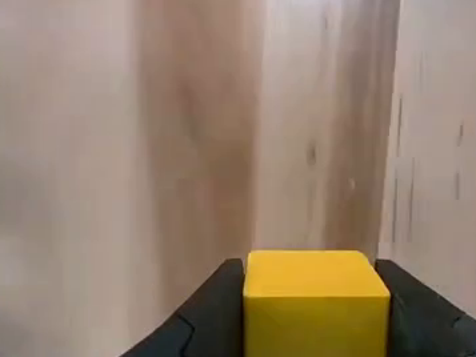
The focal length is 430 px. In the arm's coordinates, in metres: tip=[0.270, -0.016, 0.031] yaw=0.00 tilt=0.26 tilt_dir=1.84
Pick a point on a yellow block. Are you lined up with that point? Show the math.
Yellow block: pixel (316, 332)
Where the gripper would land: (304, 284)
Error right in the picture ≈ 0.001 m
Error up in the picture ≈ -0.001 m
Picture right, in the arm's axes = (cos(yaw), sin(yaw)) = (cos(0.00), sin(0.00)) = (1.000, 0.000)
Picture up, in the arm's axes = (-sin(yaw), cos(yaw)) = (0.000, 1.000)
Move = error right × picture right + error up × picture up = 0.001 × (1.000, 0.000) + (-0.001) × (0.000, 1.000) = (0.001, -0.001) m
New position = tip + move = (0.270, -0.016) + (0.001, -0.001) = (0.271, -0.017) m
Length of the move = √(0.001² + (-0.001)²) = 0.001 m
Lined up (within 0.02 m)? 0.001 < 0.02, so yes
